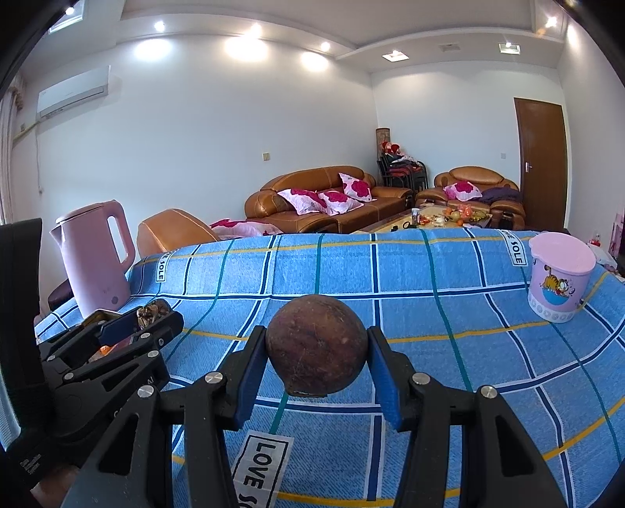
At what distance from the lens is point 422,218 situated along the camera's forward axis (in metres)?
1.64

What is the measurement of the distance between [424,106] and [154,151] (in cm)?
396.4

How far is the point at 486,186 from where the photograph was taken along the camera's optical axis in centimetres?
255.8

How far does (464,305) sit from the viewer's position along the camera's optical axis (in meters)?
0.25

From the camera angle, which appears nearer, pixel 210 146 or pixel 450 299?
pixel 450 299

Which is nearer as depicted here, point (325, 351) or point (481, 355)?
point (325, 351)

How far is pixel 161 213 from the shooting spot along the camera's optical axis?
114.8 cm

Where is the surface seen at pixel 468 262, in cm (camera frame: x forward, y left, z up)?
(28.2, -21.0, 1.0)

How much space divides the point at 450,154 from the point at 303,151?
2381 millimetres

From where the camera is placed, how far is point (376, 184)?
3.46 metres

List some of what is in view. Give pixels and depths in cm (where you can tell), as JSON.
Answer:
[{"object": "kettle", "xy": [95, 254]}, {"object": "cup", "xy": [561, 277]}, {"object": "cloth", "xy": [429, 312], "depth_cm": 25.3}, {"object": "round brown fruit", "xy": [316, 344], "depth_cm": 9.3}]

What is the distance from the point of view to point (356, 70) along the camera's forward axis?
3131 millimetres

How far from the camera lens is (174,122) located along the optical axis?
66.40 inches

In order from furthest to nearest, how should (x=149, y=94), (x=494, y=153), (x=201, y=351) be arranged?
(x=494, y=153), (x=149, y=94), (x=201, y=351)

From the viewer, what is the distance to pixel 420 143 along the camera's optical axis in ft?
11.06

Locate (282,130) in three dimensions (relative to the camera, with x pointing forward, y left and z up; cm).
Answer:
(254.1, 40.1, 167.6)

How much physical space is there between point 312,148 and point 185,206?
1.81 metres

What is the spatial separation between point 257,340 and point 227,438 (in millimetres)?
115
